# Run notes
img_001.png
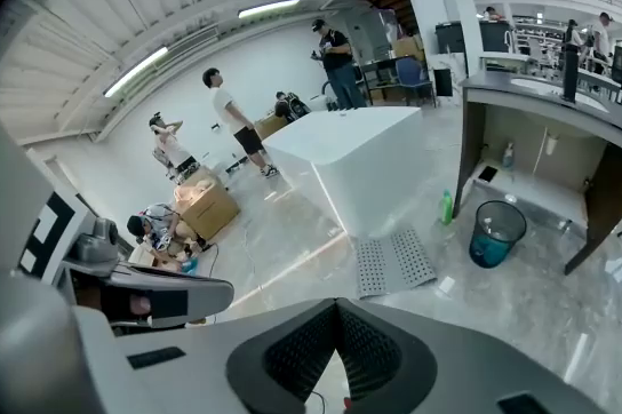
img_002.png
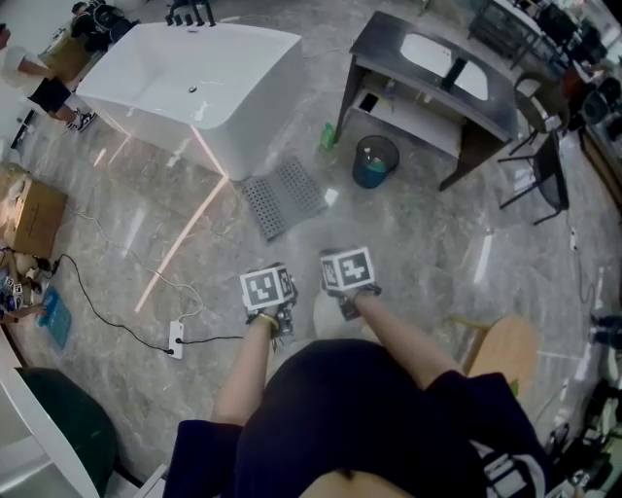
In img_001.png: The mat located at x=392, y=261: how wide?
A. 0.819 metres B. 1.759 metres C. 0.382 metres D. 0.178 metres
C

